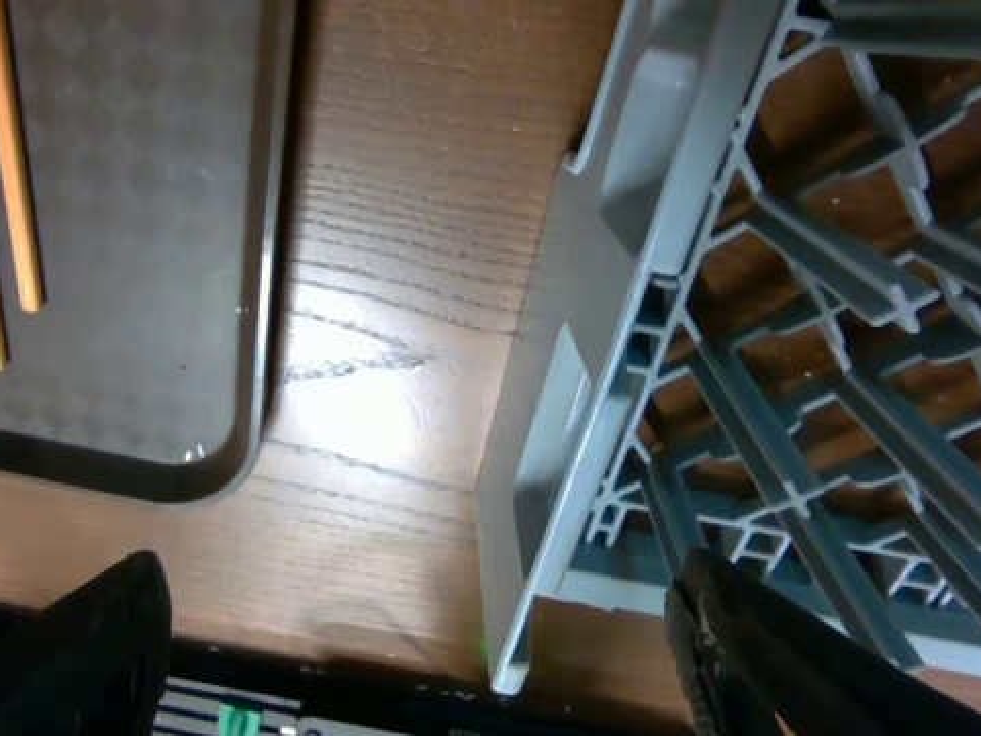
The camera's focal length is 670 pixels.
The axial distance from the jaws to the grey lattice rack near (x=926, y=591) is 0.14 m.
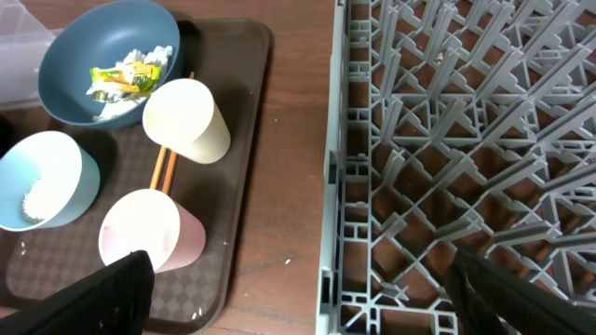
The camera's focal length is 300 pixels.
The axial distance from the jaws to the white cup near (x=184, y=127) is 0.22 m.
